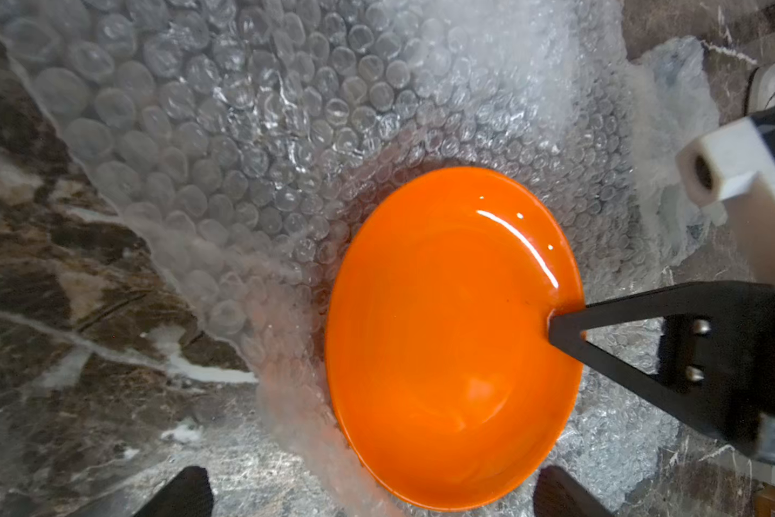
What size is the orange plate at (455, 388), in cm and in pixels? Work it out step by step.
Physical size ~ 14.9 cm
Edge pixels: (449, 510), (458, 167)
Size in the image = sqrt((458 - 449)**2 + (510 - 167)**2) = 343 px
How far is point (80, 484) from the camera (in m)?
0.116
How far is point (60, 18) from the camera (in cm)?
11.0
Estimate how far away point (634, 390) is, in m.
0.180
